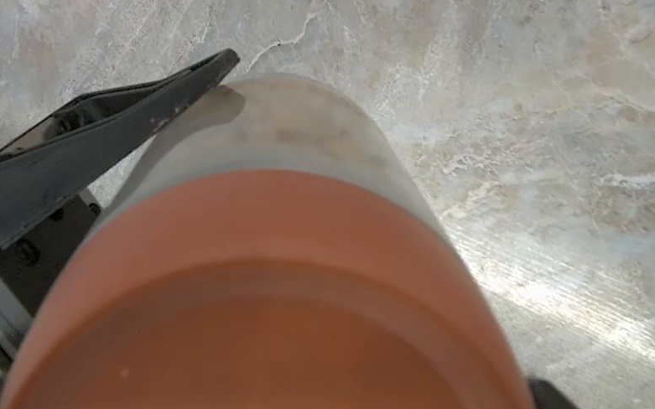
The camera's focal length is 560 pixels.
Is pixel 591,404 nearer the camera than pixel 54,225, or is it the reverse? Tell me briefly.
It looks like pixel 54,225 is nearer.

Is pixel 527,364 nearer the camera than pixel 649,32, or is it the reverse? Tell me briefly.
It looks like pixel 649,32 is nearer.

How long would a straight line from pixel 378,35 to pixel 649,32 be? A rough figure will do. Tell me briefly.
It's about 6 inches.

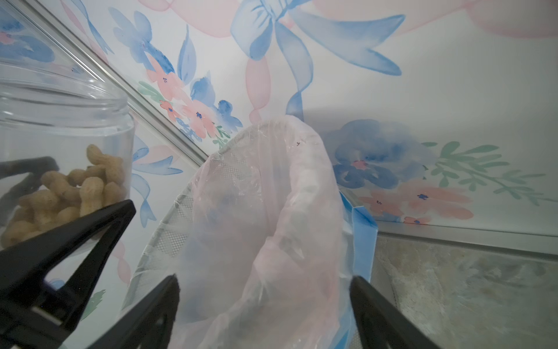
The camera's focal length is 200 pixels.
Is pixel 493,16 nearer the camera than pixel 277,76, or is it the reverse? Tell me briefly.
It looks like pixel 493,16 is nearer.

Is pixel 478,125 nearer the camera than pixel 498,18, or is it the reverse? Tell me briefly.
It looks like pixel 498,18 is nearer.

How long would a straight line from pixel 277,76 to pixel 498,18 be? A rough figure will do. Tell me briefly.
It's about 8 inches.

